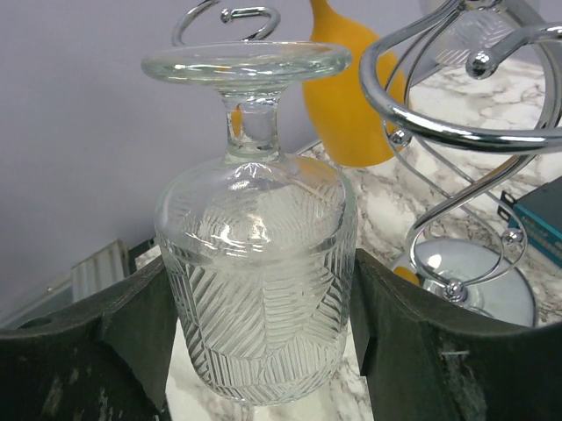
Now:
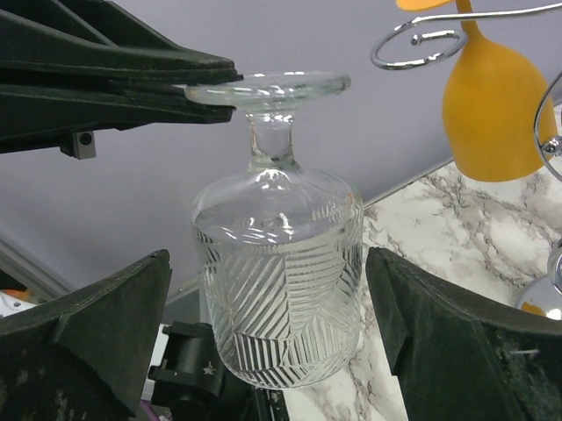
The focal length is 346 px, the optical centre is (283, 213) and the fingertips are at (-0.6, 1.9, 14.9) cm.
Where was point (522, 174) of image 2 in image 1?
[382, 159]
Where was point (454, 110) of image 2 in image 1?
[313, 92]
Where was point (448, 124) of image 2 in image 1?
[310, 107]
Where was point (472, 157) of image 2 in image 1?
[337, 139]
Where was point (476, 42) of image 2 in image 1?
[325, 16]
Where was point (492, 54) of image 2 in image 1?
[342, 31]
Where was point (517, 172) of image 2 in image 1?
[376, 157]
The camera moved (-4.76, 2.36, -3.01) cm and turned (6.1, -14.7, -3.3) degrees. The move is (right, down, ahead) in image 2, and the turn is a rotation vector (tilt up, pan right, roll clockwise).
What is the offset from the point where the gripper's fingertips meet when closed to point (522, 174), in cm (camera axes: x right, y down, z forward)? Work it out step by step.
In image 1: (382, 159)
Lens distortion: small, but the parallax is too slight for a reliable depth
Depth by eye ≈ 28.5 cm
Right of the camera ≈ 20.0 cm
Down from the camera ≈ -3.3 cm
From the fingertips = (right, down, depth) - fingertips = (20.0, -3.3, 28.5) - (-0.6, 1.9, 14.9) = (20.6, -5.2, 13.6) cm
Between the fingers? no
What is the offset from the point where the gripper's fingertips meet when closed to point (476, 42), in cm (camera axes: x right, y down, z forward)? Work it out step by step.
In image 1: (325, 16)
Lens distortion: small
With the camera's turn undone = (325, 16) rotated by (-6.1, 14.7, 3.3) degrees = (426, 56)
Disparity in x = 426 - 476 = -50 px
Pixels from centre = 426 - 283 = 143 px
Depth = (focal length * move right - pixels from centre * move ahead) / disparity = (346 * (-4.76) - 143 * (-3.01)) / (-50) = (-1646.96 - (-430.43)) / (-50) = -1216.53 / (-50) = 24.3 cm
Right of the camera ≈ 13.7 cm
Down from the camera ≈ -12.2 cm
From the fingertips = (right, down, depth) - fingertips = (13.7, -12.2, 24.3) - (-0.6, 1.9, 14.9) = (14.3, -14.1, 9.4) cm
Between the fingers? no
